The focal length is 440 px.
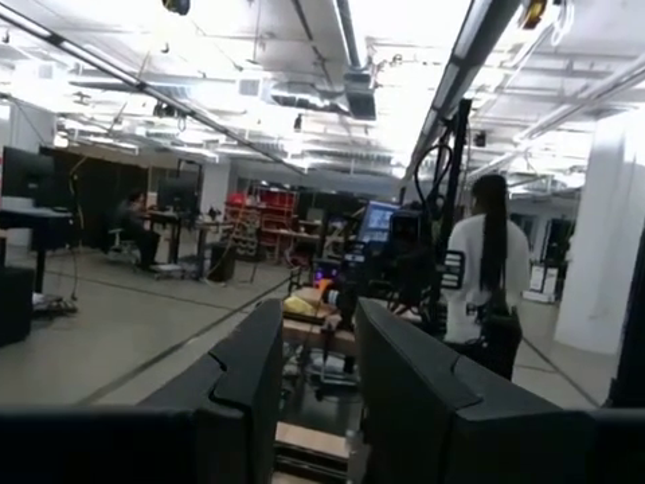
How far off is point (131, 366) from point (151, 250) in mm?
2934

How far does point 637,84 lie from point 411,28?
85.79 inches

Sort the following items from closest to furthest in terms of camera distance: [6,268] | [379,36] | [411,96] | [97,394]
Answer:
[97,394] < [6,268] < [379,36] < [411,96]

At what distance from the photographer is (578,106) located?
472.2cm

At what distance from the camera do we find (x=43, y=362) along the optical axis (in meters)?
2.897

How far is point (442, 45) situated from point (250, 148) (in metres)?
2.620

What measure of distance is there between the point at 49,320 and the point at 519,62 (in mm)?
4931

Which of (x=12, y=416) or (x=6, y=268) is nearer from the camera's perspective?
(x=12, y=416)

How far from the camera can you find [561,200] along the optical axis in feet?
18.272

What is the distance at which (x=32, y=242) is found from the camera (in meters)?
3.806

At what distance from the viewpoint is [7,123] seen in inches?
179.78

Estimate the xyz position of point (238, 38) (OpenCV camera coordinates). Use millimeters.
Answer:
(-885, -2129, 4500)

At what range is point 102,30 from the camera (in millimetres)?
4087

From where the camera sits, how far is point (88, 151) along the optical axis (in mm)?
5242

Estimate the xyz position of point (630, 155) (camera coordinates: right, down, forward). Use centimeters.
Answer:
(308.1, -86.9, 461.4)

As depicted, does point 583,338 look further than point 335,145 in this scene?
No

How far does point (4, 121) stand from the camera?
4560 millimetres
